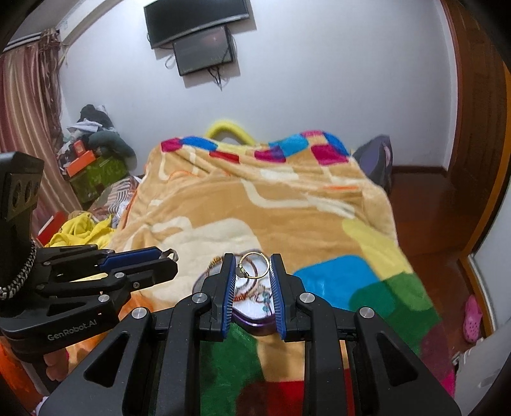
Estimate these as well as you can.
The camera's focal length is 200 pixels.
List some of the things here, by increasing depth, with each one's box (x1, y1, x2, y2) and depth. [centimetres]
1. purple round tray: [233, 308, 277, 336], 16.1 cm
2. colorful blanket: [109, 131, 453, 416], 36.9 cm

